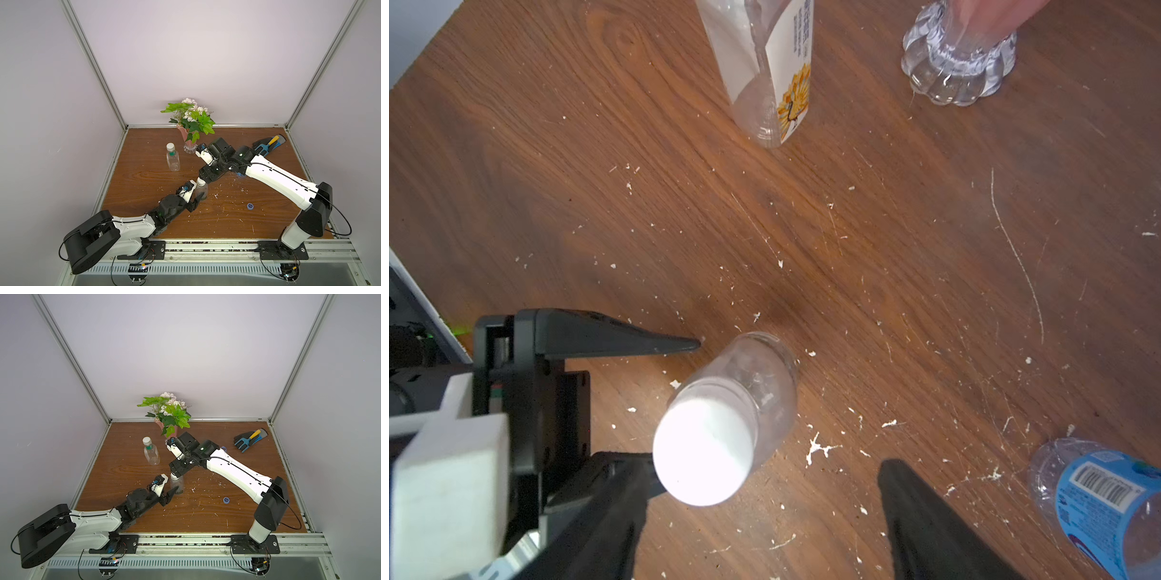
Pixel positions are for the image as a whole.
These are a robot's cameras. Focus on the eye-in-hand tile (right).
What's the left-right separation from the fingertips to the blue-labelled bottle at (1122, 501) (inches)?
Right: 8.5 inches.
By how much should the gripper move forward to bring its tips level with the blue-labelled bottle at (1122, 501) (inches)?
2.2 inches.
